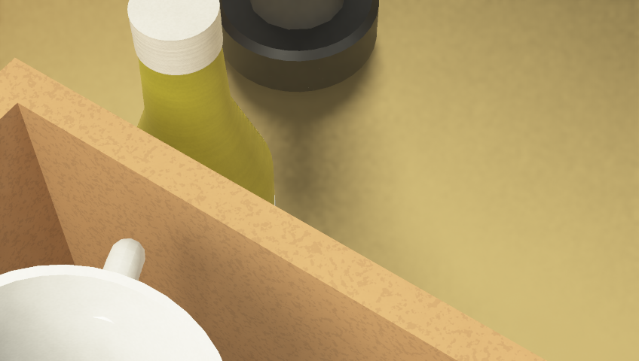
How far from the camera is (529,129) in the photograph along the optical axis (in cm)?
61.9

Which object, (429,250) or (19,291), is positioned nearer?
(19,291)

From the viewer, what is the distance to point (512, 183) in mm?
597

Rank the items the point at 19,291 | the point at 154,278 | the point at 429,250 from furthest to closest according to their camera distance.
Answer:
1. the point at 429,250
2. the point at 154,278
3. the point at 19,291

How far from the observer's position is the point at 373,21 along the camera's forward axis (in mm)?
623

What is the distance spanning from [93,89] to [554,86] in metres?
0.269

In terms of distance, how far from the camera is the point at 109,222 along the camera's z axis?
0.376m

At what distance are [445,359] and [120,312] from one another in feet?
0.295

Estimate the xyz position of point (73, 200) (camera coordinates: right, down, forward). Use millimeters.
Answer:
(-86, 7, 381)

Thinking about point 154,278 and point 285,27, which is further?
point 285,27

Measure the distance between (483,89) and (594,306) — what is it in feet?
0.490

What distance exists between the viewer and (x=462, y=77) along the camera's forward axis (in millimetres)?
640

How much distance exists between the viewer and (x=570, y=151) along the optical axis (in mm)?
610

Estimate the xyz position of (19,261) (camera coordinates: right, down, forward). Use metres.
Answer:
(-0.108, 0.029, 0.394)

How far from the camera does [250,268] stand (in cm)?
33.4

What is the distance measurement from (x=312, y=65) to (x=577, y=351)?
211mm

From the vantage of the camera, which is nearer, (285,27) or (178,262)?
(178,262)

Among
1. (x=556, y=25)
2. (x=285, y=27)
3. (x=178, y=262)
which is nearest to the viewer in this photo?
(x=178, y=262)

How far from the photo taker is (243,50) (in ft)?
2.014

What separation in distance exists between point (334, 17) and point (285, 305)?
31.0 cm

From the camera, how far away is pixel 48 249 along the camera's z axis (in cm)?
40.8

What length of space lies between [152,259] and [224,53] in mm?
281

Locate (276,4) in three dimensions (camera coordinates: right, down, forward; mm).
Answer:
(-24, -97, 600)
